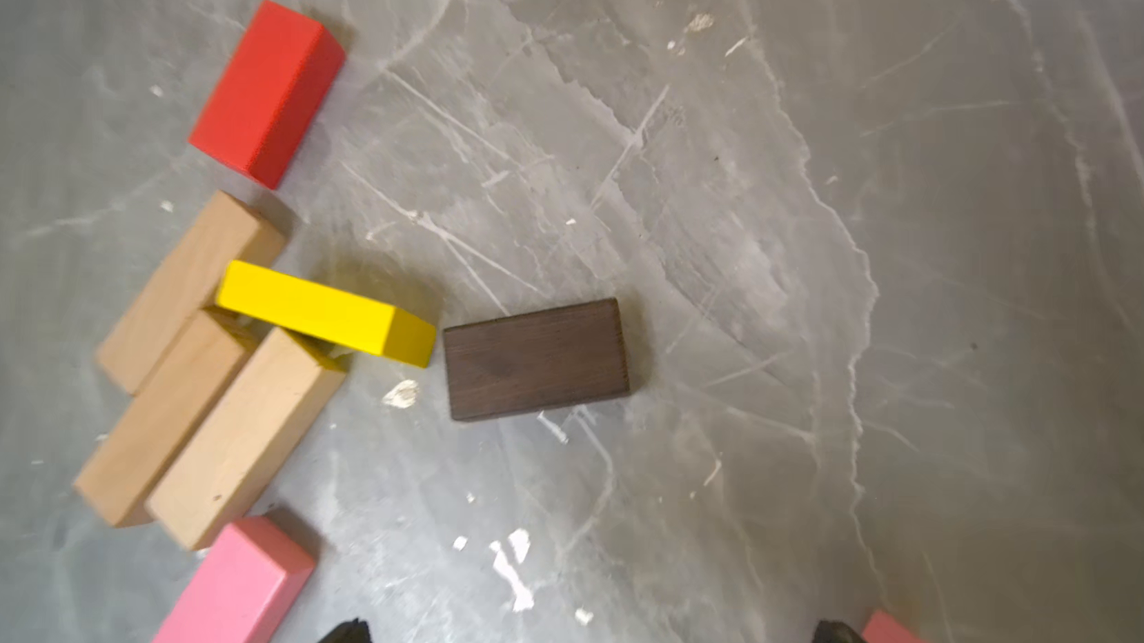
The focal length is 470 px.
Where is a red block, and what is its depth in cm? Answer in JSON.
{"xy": [274, 82], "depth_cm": 17.9}
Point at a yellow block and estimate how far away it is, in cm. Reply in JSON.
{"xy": [371, 326], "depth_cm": 14.6}
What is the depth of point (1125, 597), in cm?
13.8
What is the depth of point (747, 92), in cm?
17.1
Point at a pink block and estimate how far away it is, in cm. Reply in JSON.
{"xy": [229, 611], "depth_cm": 15.5}
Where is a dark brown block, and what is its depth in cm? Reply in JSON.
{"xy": [546, 358], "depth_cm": 15.3}
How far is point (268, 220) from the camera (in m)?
0.191
